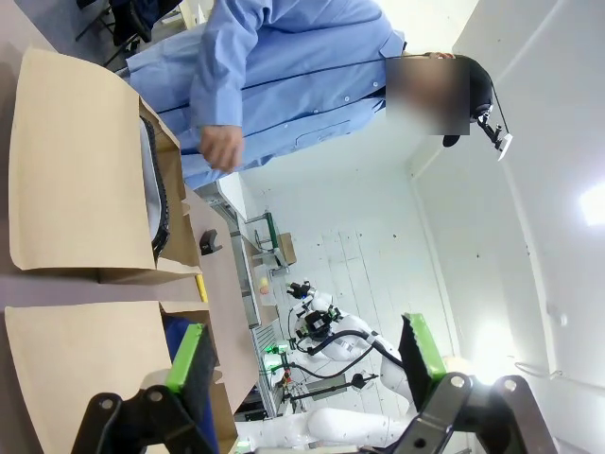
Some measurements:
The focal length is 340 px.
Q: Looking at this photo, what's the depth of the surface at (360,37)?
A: 61.9 centimeters
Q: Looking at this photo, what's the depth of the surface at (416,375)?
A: 10.8 centimeters
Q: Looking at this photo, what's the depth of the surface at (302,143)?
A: 80.0 centimeters
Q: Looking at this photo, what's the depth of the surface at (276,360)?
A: 208.2 centimeters
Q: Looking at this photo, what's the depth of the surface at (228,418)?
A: 49.0 centimeters
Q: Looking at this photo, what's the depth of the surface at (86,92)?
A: 29.4 centimeters
